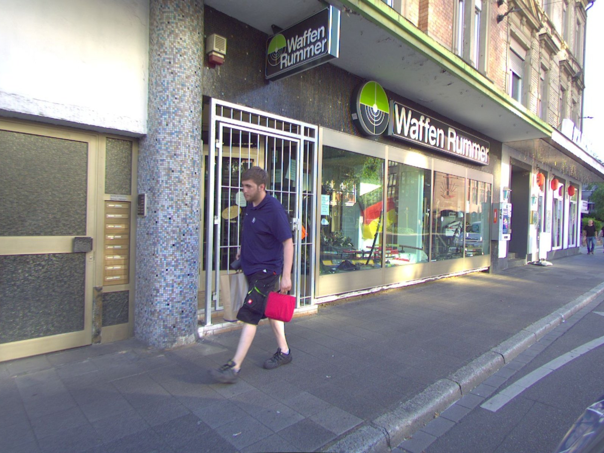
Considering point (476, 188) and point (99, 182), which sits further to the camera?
point (476, 188)

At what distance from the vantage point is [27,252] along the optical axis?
3.35 meters

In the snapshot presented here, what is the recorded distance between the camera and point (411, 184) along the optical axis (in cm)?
824

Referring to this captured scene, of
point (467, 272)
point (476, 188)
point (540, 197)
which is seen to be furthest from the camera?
point (540, 197)

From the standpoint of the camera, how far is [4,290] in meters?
3.49

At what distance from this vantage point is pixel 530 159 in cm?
1291

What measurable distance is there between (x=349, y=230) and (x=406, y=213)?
140 centimetres

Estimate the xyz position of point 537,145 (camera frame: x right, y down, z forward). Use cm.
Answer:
(728, -240, 1161)

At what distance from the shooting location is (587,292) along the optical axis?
26.1ft

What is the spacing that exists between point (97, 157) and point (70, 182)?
38 cm

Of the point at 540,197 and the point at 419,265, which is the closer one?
the point at 419,265

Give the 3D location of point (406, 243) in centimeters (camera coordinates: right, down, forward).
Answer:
(231, 35, 835)

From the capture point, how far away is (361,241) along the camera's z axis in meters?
7.77

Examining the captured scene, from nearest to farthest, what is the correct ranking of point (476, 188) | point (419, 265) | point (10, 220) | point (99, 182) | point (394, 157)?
1. point (10, 220)
2. point (99, 182)
3. point (394, 157)
4. point (419, 265)
5. point (476, 188)

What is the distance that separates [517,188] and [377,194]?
8.04 meters

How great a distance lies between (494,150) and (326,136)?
696cm

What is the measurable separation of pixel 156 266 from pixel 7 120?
1.87 metres

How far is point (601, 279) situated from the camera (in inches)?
387

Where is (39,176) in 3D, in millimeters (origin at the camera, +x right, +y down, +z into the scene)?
(-2555, -474, 3618)

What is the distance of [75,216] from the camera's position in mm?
3840

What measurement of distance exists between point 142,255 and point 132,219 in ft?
1.34

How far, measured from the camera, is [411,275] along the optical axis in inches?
291
